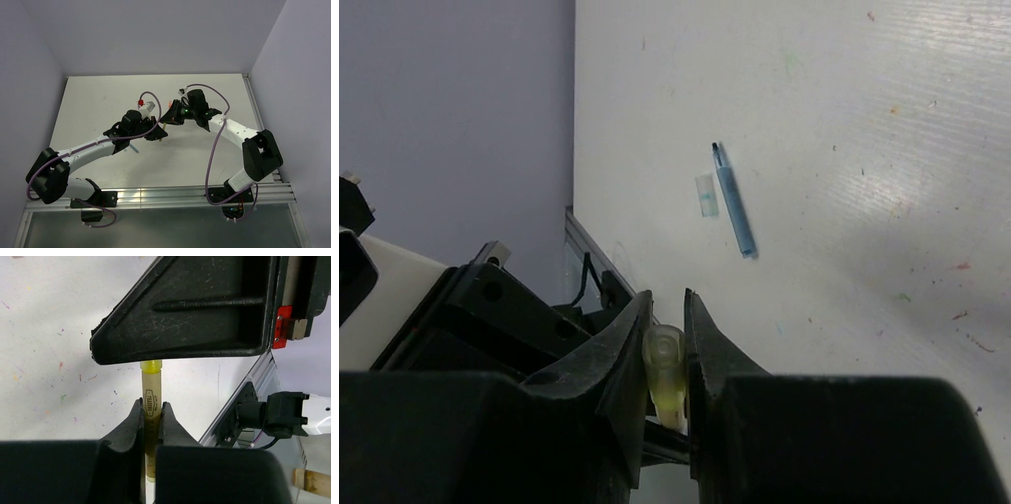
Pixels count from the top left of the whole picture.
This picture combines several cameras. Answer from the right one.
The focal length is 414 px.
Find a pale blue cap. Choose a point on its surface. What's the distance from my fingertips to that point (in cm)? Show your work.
Where the fingertips would meet: pixel (668, 300), depth ≈ 14.9 cm
Pale blue cap: pixel (706, 196), depth ≈ 39.7 cm
Forward = object depth - fingertip depth = 39.7 - 14.9 = 24.8 cm
Right of the fingertips ≈ 2.7 cm
Down from the fingertips ≈ -7.0 cm
Distance = √(forward² + right² + down²) = √(24.8² + 2.7² + (-7.0)²) = 25.9 cm
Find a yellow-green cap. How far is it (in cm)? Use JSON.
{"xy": [666, 362], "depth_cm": 11.5}
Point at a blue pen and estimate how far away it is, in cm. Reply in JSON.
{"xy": [733, 201], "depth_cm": 35.6}
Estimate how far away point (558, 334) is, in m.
0.17
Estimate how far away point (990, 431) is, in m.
0.22
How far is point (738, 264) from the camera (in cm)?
37.3
